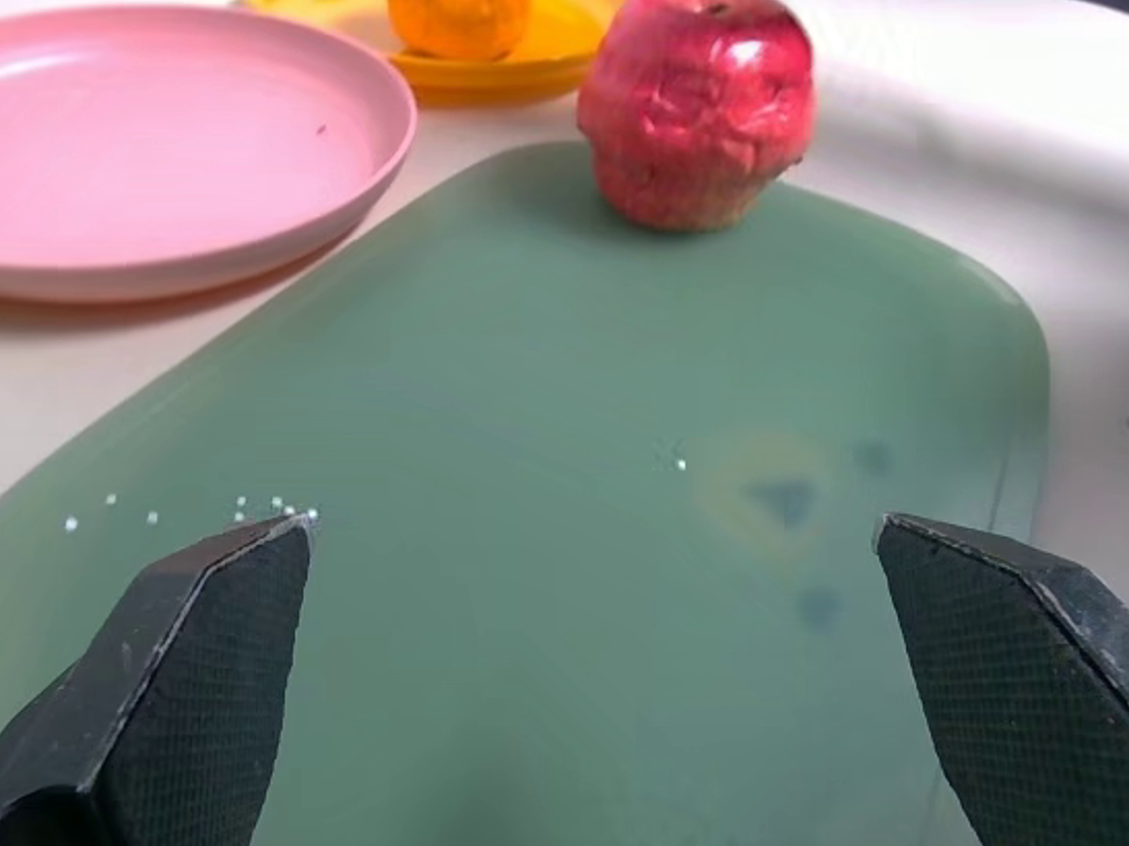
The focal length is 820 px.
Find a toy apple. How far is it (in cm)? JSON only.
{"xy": [696, 100], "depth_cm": 24.3}
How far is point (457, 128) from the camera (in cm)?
33.8
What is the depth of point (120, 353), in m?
0.226
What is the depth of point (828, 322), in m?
0.255
